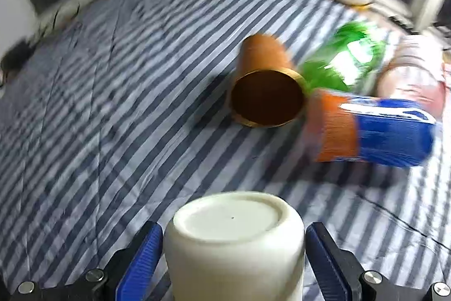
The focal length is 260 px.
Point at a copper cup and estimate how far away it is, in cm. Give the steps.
Location: (265, 87)
Endpoints: (234, 74), (305, 90)
Apparent size = sqrt((305 - 234)^2 + (90 - 74)^2) = 73 px
Physical size: about 6.5 cm
Depth = focal length * physical size / apparent size = 260 * 6.5 / 73 = 23.2 cm
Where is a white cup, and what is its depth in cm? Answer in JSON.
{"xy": [236, 285], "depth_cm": 9.0}
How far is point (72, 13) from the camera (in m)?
0.440
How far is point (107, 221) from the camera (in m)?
0.213
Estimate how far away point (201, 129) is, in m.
0.257
